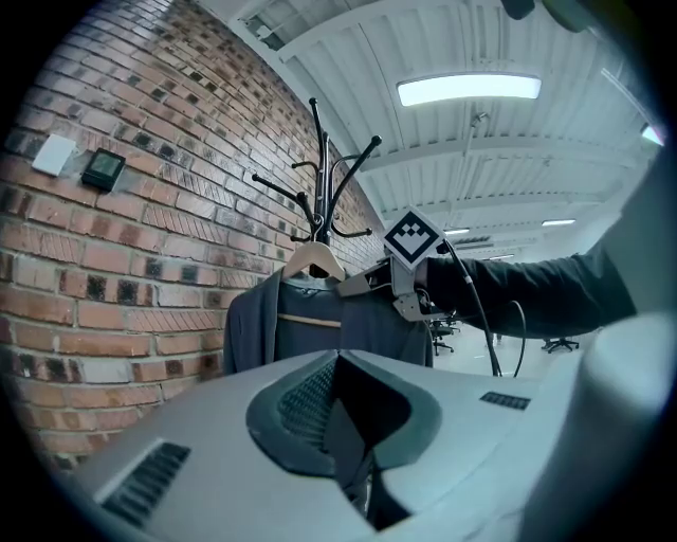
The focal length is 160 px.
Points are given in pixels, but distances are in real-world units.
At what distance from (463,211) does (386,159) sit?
2259mm

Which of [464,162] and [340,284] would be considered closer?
[340,284]

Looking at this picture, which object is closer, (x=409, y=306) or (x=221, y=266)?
(x=409, y=306)

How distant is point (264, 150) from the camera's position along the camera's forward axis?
0.610 meters

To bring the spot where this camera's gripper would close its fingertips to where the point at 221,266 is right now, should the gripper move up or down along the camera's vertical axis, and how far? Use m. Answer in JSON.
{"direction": "up", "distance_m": 0.058}

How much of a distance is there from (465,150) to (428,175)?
32.00 inches

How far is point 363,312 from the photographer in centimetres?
25.0

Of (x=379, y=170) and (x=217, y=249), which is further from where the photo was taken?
(x=379, y=170)

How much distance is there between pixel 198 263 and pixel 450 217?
171.72 inches

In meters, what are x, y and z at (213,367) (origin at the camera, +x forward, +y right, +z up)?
(0.345, -0.363, -0.290)

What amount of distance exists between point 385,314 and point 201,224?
53.5 centimetres

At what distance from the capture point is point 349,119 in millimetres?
1627

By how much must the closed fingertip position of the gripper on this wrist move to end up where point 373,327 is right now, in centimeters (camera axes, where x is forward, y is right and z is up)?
(13.1, 4.8, -4.2)

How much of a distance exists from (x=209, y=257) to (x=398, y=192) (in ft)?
11.118

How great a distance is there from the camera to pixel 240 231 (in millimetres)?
497

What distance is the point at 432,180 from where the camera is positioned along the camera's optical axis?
254.8 centimetres

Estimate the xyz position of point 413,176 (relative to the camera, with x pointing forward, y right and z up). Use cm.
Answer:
(251.0, 134.7, 165.7)

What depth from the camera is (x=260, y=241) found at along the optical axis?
22.54 inches

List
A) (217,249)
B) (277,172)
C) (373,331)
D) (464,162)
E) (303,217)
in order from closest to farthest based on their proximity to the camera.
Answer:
(373,331), (217,249), (277,172), (303,217), (464,162)

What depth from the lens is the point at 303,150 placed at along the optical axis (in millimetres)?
892

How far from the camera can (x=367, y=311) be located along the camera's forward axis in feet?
0.817

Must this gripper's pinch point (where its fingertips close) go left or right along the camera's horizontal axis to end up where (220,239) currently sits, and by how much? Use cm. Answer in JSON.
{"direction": "left", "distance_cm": 37.9}

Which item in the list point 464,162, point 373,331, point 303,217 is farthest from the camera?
point 464,162

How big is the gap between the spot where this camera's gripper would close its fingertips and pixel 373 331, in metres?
0.146

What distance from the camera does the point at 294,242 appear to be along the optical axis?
754mm

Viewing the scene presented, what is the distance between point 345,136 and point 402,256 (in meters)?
2.364

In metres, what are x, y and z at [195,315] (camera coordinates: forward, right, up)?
(0.339, -0.392, -0.132)
